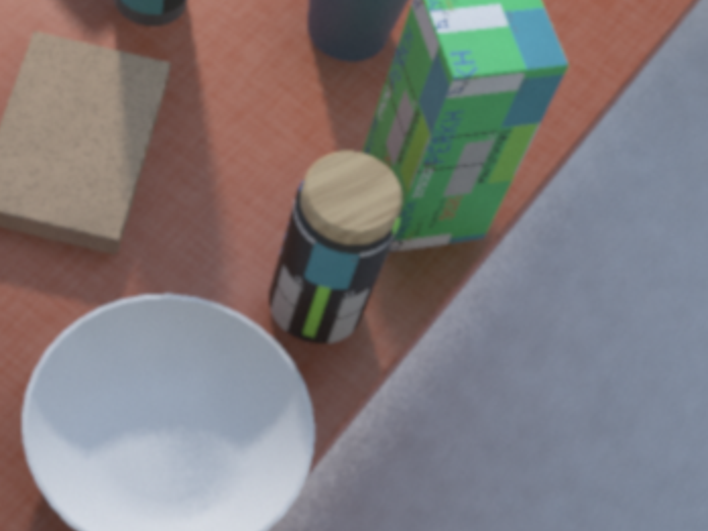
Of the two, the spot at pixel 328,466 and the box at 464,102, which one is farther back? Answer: The spot at pixel 328,466
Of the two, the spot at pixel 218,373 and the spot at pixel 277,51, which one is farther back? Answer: The spot at pixel 277,51
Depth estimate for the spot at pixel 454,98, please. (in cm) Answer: 94.7 cm
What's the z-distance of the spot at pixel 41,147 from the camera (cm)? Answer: 106.5 cm
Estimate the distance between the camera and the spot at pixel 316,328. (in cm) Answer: 102.5 cm
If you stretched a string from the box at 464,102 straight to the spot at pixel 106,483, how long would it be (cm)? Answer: 32.9 cm
